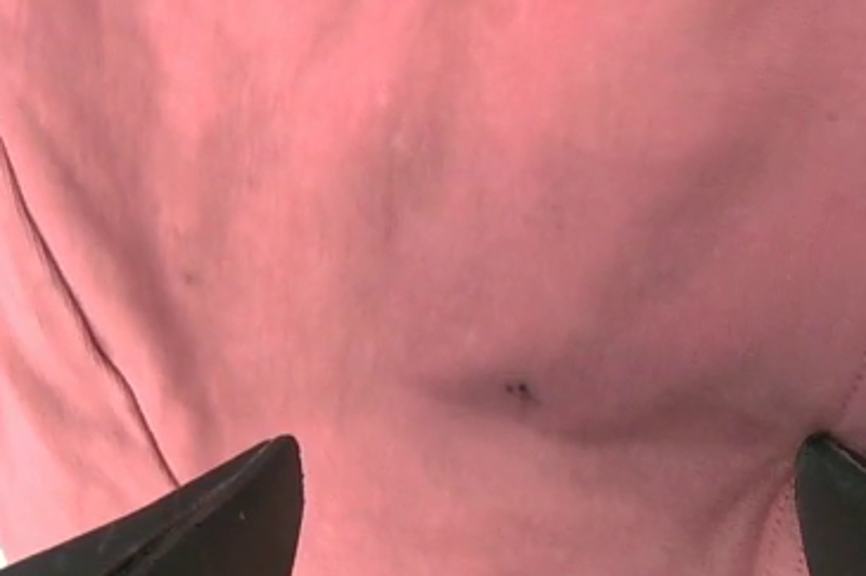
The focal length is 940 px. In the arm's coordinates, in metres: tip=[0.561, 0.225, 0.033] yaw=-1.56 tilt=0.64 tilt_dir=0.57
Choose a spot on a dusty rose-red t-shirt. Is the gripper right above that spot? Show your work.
Dusty rose-red t-shirt: at (546, 141)
Going straight down, the gripper lands at: (558, 452)
Gap right in the picture ≈ -0.002 m
Gap up in the picture ≈ 0.050 m
Picture right, in the arm's axes = (cos(yaw), sin(yaw)) = (cos(-1.56), sin(-1.56)) = (0.011, -1.000)
Picture up, in the arm's axes = (-sin(yaw), cos(yaw)) = (1.000, 0.011)
Move = gap right × picture right + gap up × picture up = -0.002 × (0.011, -1.000) + 0.050 × (1.000, 0.011) = (0.050, 0.003) m
New position = tip + move = (0.561, 0.225) + (0.050, 0.003) = (0.611, 0.228) m
Length of the move = √(0.050² + 0.003²) = 0.050 m
Lined up (within 0.02 m)? 0.050 ≥ 0.02, so no
